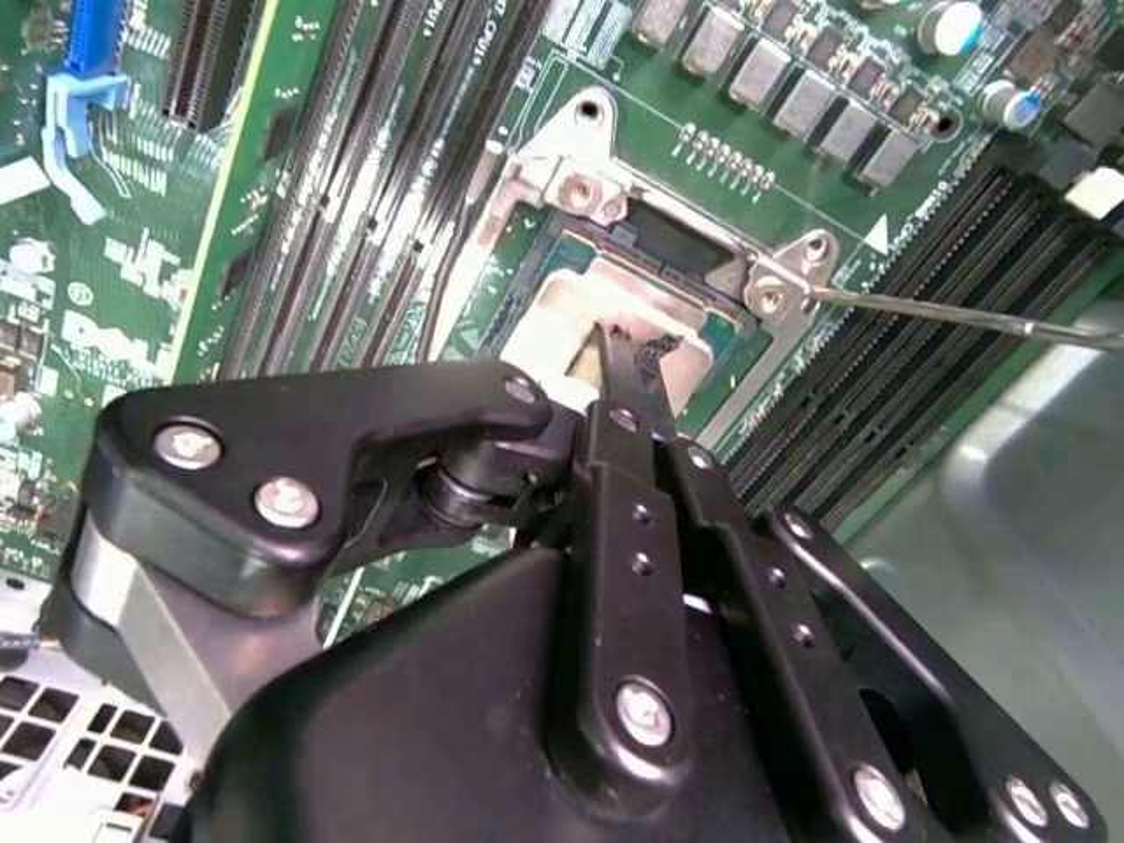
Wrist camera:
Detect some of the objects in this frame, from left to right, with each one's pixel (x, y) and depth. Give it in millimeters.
1. blue plastic clip: [65, 132]; 123 mm
2. green motherboard: [192, 190]; 143 mm
3. black memory slot: [209, 44]; 119 mm
4. black memory slot: [315, 237]; 145 mm
5. black memory slot: [324, 97]; 131 mm
6. black memory slot: [439, 99]; 132 mm
7. black memory slot: [965, 278]; 147 mm
8. black memory slot: [972, 201]; 137 mm
9. black memory slot: [980, 355]; 158 mm
10. silver capacitor: [1012, 108]; 127 mm

